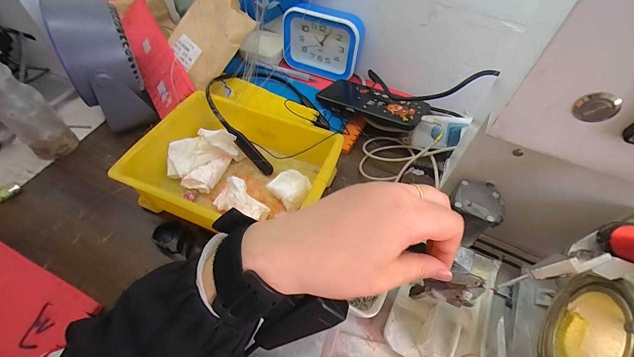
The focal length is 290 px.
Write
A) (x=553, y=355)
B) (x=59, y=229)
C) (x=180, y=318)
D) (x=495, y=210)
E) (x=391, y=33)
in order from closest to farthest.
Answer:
(x=180, y=318), (x=553, y=355), (x=495, y=210), (x=59, y=229), (x=391, y=33)

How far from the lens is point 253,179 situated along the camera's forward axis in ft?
1.404

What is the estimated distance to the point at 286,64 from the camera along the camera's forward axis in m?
0.553

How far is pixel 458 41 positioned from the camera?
1.447ft

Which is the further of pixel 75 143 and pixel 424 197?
pixel 75 143

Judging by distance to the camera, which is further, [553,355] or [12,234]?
[12,234]

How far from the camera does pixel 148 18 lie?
54.8 centimetres

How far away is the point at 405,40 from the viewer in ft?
1.525

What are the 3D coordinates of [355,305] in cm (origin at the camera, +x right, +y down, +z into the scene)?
(4.3, 14.1, 32.2)

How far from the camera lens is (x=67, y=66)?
0.386 meters

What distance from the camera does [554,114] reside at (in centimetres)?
19.6

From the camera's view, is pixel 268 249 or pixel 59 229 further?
pixel 59 229

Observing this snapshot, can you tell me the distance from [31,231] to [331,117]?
0.463m

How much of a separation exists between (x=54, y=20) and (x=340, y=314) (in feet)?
1.610

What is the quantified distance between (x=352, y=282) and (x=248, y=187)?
27.6 centimetres

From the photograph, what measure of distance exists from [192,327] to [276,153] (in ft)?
1.007

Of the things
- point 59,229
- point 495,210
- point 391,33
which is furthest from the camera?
point 391,33

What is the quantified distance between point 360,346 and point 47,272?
14.66 inches

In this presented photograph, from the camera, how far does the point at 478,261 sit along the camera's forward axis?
321 millimetres

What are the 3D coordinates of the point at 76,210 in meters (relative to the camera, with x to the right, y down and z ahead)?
(-0.327, 0.044, 0.395)

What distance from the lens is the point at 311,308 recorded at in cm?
20.0

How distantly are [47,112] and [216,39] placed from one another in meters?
0.262

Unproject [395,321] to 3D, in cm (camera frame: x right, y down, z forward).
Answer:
(8.2, 14.9, 30.5)
